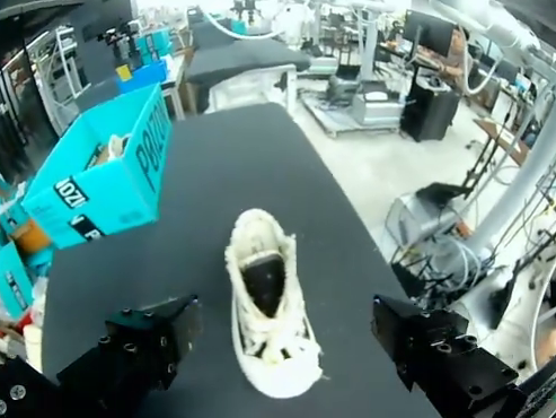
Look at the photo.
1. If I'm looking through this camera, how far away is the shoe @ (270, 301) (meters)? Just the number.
0.250
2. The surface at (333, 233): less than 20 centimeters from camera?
No
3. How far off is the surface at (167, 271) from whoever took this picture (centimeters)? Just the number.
35.3
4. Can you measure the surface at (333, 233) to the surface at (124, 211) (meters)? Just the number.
0.382
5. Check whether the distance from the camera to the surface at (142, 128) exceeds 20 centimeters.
Yes
